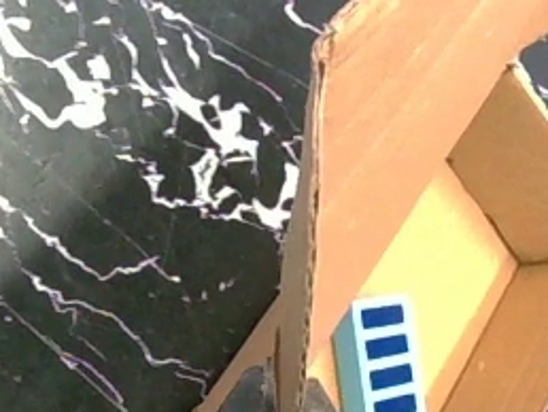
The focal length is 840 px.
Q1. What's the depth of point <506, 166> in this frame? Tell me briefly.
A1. Close to 333 mm.

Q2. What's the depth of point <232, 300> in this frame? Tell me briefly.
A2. Close to 279 mm.

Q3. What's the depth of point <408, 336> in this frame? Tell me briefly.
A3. Close to 302 mm.

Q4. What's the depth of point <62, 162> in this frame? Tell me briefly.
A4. Close to 253 mm.

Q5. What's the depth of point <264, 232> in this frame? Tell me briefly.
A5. Close to 292 mm.

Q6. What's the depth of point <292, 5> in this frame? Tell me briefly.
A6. Close to 319 mm.

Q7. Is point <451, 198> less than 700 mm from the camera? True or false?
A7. True.

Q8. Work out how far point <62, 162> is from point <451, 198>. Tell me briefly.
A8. Just about 166 mm.

